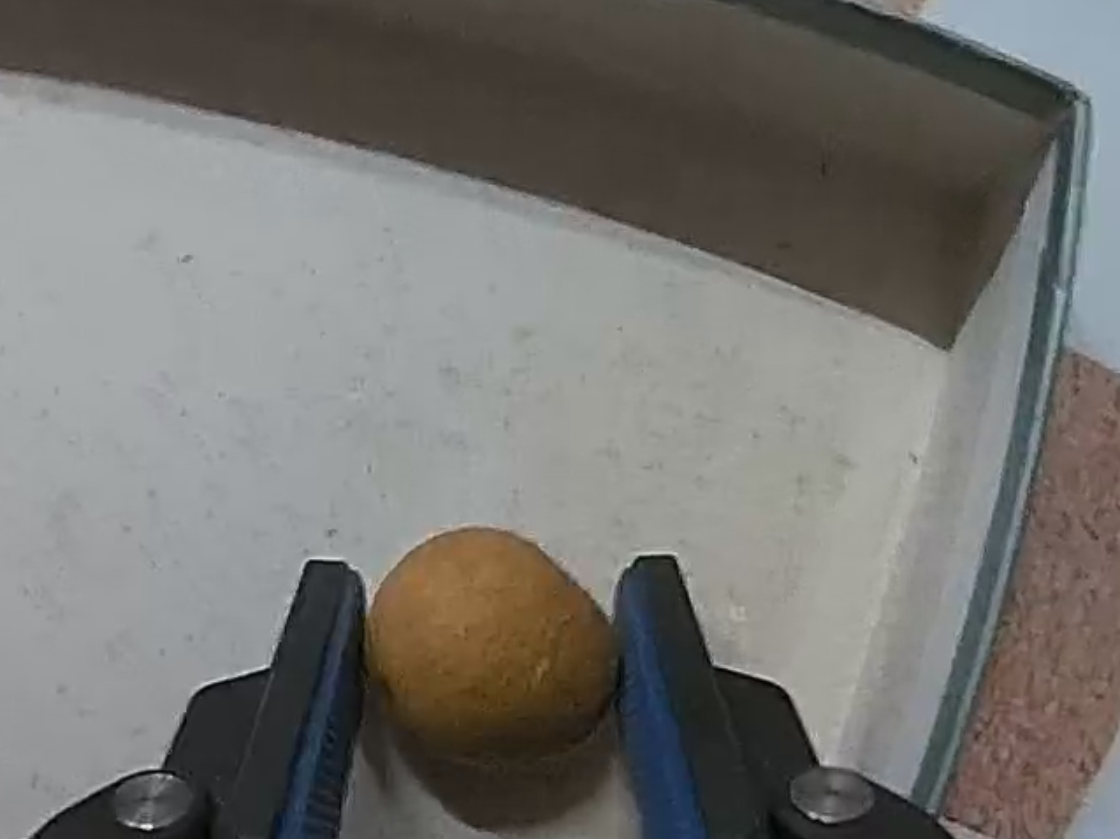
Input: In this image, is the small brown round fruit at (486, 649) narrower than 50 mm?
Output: yes
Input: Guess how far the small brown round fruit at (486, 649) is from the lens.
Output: 104 mm
